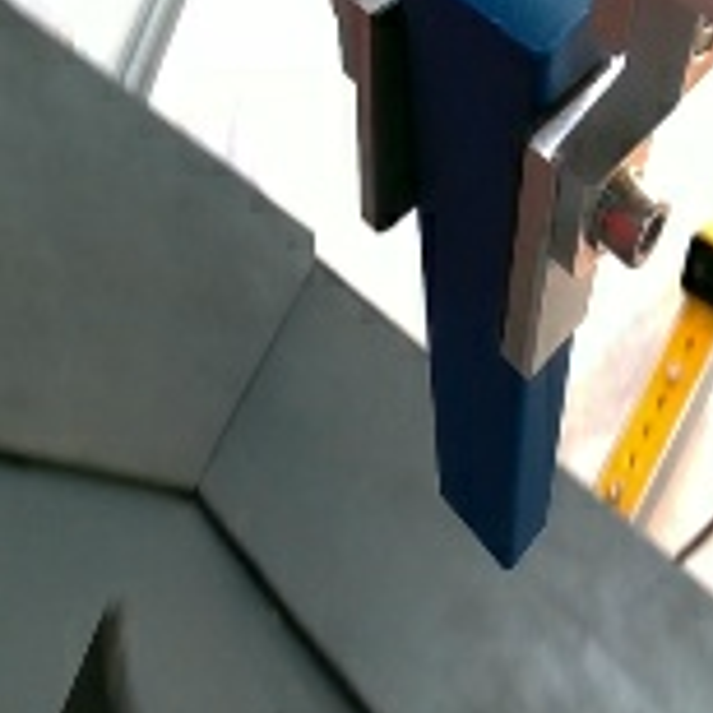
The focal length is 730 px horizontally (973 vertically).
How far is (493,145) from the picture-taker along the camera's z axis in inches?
5.00

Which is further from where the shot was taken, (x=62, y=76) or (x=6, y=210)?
(x=62, y=76)

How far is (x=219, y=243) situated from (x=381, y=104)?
447 millimetres

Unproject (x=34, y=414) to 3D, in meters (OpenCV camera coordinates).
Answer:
(-0.179, 0.025, 0.421)

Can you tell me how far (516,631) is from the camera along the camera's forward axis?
429 millimetres

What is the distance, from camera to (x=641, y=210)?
0.356ft

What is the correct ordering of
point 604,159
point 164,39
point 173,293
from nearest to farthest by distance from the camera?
point 604,159, point 173,293, point 164,39

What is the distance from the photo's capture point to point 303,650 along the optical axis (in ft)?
1.436

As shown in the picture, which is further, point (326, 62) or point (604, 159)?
point (326, 62)

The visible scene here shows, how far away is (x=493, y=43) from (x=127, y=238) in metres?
0.419

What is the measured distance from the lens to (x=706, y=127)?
64.0 cm

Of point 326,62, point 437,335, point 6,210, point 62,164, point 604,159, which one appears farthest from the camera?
point 326,62

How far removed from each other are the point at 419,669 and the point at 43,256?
0.934 ft

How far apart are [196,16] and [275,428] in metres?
0.584

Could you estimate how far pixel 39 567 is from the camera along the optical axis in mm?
353

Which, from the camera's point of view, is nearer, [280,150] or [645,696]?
[645,696]

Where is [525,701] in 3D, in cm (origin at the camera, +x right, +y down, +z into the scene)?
(9.7, 14.8, 40.1)

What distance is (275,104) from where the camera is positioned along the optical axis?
879 mm

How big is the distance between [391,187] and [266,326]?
46.0cm

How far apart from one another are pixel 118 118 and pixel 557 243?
1.480 feet

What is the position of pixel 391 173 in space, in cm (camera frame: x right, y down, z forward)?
(0.7, -2.8, 14.8)

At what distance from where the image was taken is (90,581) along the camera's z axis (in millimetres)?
368

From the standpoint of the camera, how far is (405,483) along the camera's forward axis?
504mm
